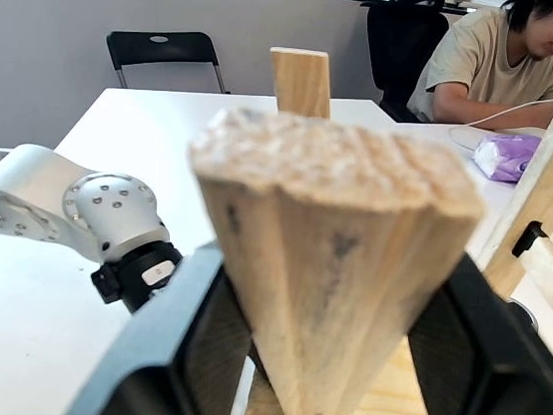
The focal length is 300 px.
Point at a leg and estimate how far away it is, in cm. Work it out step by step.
Position in the image: (325, 275)
Edge pixels: (234, 286), (478, 191)
Size in pixels = sqrt((478 - 234)^2 + (286 - 191)^2) = 262 px
Physical size ≈ 5.4 cm
Distance from the camera = focal length * physical size / size in pixels = 300 * 5.4 / 262 = 6.2 cm
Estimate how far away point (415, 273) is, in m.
0.063
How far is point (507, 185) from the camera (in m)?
0.559
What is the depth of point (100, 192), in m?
0.222
